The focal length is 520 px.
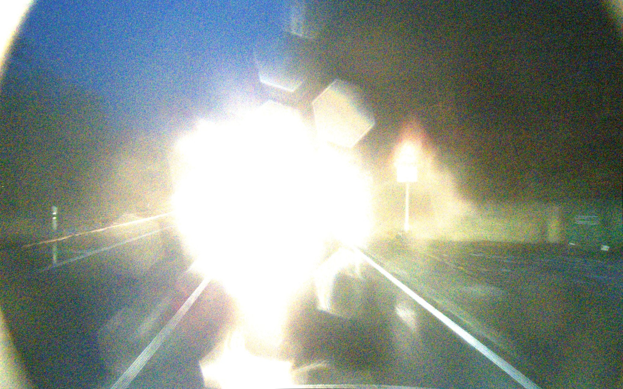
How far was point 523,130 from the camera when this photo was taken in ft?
59.7

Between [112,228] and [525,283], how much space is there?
60.1 ft

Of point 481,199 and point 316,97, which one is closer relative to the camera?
point 481,199

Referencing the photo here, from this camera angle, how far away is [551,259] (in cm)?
1192

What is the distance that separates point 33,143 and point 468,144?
1389 inches

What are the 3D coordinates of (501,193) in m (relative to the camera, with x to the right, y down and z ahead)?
(5.59, 0.06, 15.86)

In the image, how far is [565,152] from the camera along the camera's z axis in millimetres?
16760

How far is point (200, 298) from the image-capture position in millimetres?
7948

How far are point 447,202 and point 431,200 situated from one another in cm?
88

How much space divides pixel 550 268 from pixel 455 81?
7797 millimetres

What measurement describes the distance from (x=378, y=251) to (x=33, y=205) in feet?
129

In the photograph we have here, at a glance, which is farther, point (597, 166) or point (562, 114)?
point (562, 114)

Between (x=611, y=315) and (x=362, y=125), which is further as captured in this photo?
(x=362, y=125)

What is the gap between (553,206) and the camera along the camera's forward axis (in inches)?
591

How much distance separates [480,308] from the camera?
7.19 metres

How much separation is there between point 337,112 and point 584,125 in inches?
1261

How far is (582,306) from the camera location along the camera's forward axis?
24.1ft

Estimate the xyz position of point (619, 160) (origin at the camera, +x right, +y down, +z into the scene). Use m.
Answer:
(8.01, -0.78, 13.83)

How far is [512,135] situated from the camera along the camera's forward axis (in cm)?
1572

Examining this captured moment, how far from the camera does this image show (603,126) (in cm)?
1492

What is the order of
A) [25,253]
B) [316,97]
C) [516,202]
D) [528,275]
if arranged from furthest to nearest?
[316,97], [516,202], [25,253], [528,275]

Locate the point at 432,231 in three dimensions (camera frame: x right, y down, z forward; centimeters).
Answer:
(370, 123, 1679)

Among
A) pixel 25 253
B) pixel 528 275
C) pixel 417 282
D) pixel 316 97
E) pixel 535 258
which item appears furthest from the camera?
pixel 316 97
